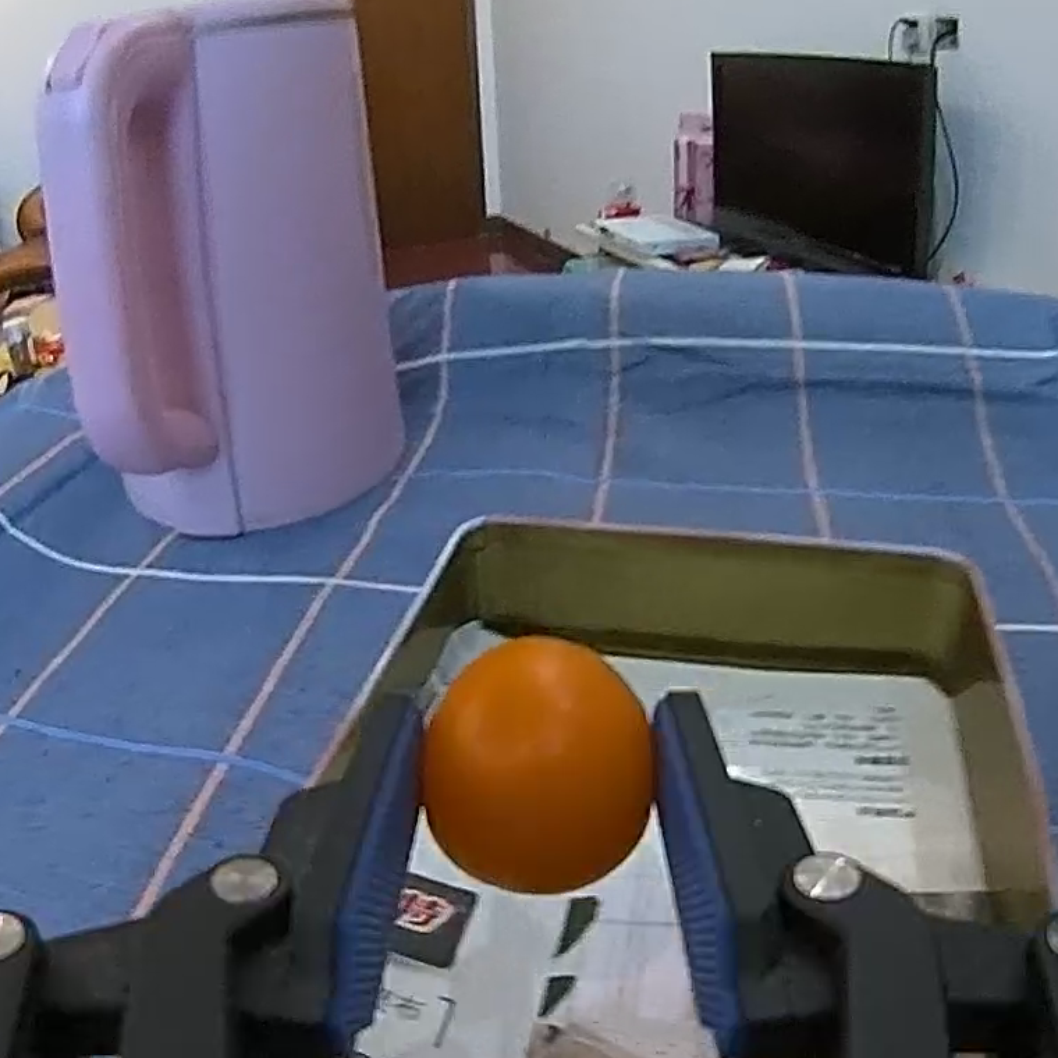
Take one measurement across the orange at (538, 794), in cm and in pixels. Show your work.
Physical span ≈ 3.7 cm
Edge pixels: (538, 636), (538, 893)
Span in the image = 893 - 636 = 257 px
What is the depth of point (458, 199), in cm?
427.6
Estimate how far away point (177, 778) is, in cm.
21.8
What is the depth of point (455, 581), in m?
0.245
